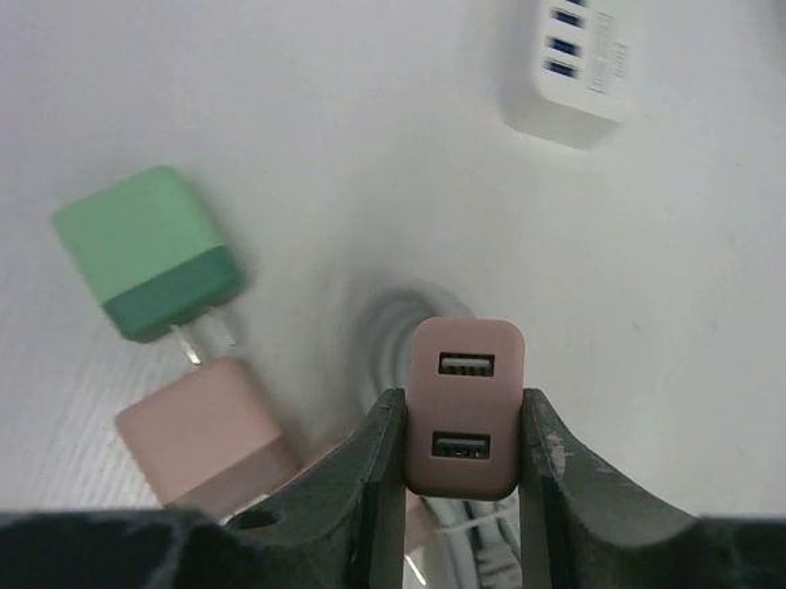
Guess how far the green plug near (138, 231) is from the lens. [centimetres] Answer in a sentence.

The green plug near (138, 231) is at a depth of 18.0 cm.

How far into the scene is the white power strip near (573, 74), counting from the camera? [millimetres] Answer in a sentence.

From the viewpoint of this photo, the white power strip near (573, 74) is 231 mm away.

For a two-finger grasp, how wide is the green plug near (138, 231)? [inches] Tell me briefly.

Width-wise, the green plug near (138, 231) comes in at 1.6 in.

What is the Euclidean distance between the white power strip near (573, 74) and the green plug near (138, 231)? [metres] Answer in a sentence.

The segment joining the white power strip near (573, 74) and the green plug near (138, 231) has a length of 0.167 m.

